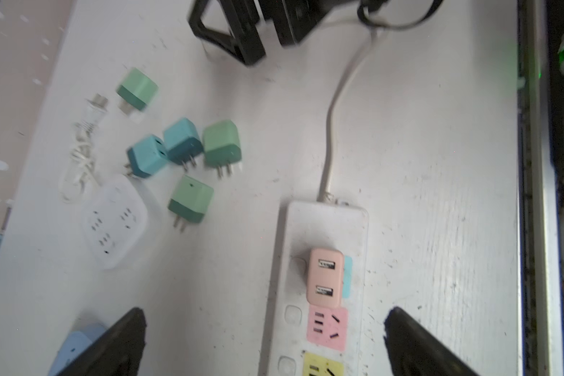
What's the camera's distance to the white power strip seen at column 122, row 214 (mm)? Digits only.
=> 313
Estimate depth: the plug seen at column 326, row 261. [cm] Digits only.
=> 18.9
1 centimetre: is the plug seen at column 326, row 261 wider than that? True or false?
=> true
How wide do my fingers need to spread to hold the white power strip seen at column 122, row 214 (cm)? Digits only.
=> 10.2
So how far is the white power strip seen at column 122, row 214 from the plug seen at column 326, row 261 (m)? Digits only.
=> 0.263
